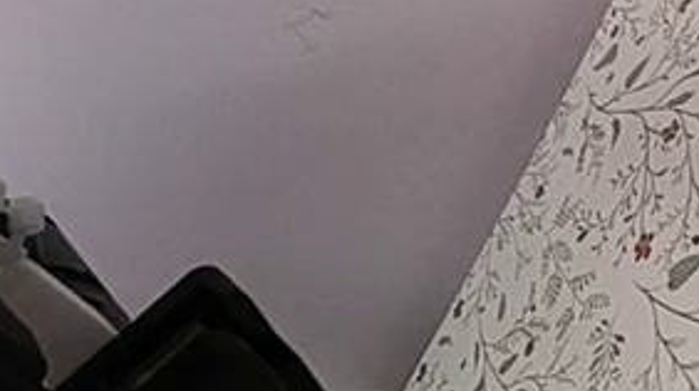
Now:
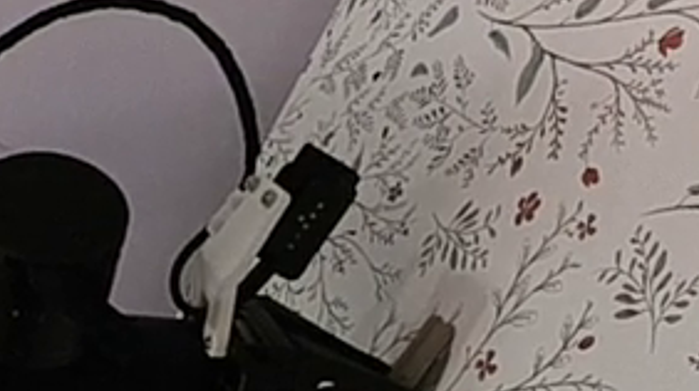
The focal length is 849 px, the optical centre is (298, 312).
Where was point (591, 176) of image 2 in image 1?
out of view
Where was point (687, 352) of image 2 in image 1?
out of view
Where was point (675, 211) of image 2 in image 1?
out of view
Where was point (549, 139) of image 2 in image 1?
out of view
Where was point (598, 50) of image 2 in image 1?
out of view
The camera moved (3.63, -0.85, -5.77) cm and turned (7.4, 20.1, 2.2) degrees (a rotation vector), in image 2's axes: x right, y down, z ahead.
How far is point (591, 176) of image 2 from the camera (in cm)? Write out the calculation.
Match in image 1: out of view, so can't triangulate
Depth by eye ≈ 35.8 cm
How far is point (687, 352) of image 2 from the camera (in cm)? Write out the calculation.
Match in image 1: out of view, so can't triangulate
Depth by eye ≈ 27.7 cm
